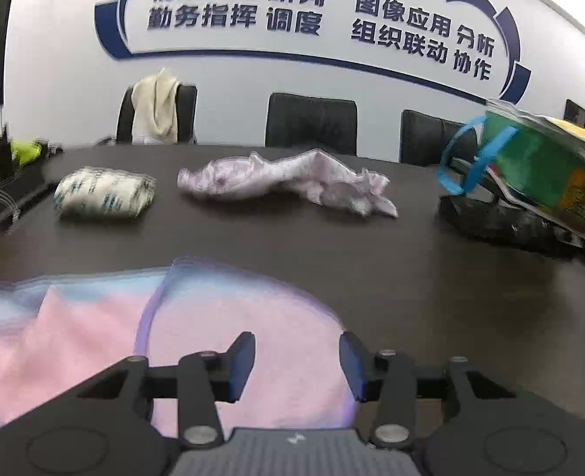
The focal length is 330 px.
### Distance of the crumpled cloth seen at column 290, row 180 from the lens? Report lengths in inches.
23.7 in

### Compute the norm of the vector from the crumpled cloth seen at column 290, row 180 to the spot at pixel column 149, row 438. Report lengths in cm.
57.2 cm

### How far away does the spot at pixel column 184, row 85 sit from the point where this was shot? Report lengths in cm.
169.4 cm

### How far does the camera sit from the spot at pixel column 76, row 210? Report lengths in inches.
18.9 in

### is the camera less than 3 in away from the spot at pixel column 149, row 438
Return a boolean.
True

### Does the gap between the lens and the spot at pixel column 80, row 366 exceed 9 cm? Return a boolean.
True

